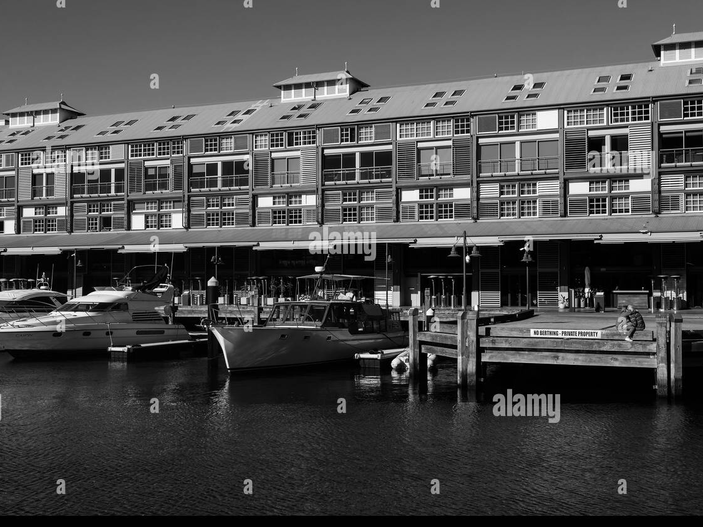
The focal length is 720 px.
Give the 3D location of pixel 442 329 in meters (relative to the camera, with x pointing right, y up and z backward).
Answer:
(2.99, -2.17, -23.82)

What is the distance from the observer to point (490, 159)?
4800cm

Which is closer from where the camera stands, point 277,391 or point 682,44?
point 277,391

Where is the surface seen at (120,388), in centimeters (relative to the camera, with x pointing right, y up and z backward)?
(-749, -404, -2329)

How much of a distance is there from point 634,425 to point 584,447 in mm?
2589

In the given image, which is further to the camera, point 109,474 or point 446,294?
point 446,294

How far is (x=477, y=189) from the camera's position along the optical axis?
47.9 meters

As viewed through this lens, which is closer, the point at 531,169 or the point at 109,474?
the point at 109,474

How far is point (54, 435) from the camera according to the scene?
54.5 ft

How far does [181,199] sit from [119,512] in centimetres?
4541

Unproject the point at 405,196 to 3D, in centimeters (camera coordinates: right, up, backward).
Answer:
(367, 456, -4965)

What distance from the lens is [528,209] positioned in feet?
154

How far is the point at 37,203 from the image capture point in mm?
59065

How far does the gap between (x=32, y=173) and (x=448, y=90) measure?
34.5 m

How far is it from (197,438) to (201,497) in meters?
4.15

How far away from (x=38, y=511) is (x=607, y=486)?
973 cm

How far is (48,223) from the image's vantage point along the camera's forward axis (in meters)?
59.0

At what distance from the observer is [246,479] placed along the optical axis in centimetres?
1332

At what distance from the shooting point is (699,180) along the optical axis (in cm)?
4384

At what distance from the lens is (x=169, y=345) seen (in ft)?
104

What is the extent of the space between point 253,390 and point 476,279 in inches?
1040

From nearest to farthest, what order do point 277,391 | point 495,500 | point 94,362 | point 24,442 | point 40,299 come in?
point 495,500, point 24,442, point 277,391, point 94,362, point 40,299

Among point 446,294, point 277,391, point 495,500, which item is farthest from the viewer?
point 446,294
